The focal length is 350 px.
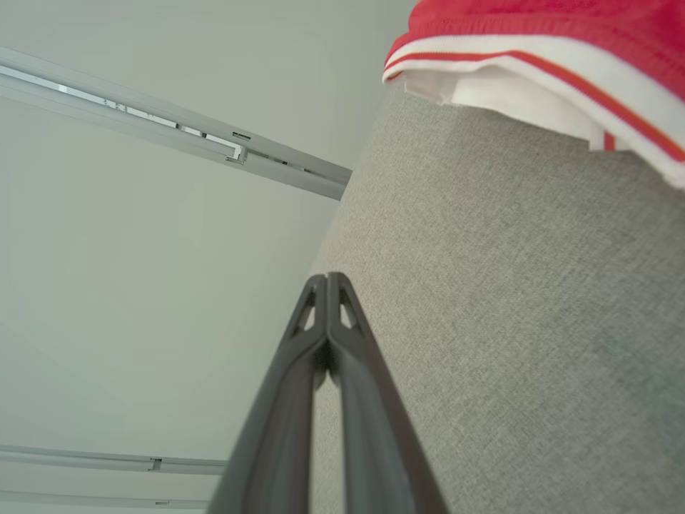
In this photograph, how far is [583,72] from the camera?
0.114 m

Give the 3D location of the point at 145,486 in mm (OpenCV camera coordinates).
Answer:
(-611, 716, 1024)

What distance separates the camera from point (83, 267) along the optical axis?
2.233 ft

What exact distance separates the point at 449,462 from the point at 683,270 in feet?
0.412

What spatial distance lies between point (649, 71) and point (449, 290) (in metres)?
0.126

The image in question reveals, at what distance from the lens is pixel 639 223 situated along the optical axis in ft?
0.425

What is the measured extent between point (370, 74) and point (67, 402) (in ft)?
3.431

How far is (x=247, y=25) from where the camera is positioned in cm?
56.7

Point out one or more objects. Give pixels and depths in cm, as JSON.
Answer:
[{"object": "garment", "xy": [608, 43], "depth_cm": 10.9}, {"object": "bench", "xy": [536, 322], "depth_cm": 15.4}]

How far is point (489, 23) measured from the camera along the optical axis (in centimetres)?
14.4

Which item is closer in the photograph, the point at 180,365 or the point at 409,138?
the point at 409,138

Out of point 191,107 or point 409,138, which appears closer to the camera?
point 409,138

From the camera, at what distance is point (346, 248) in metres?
0.352

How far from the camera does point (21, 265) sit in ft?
2.113

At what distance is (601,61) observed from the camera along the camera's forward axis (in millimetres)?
110

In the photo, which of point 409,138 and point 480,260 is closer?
point 480,260

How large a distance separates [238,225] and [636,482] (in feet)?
2.328

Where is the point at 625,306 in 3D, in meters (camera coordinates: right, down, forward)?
(0.098, 0.017, 0.128)
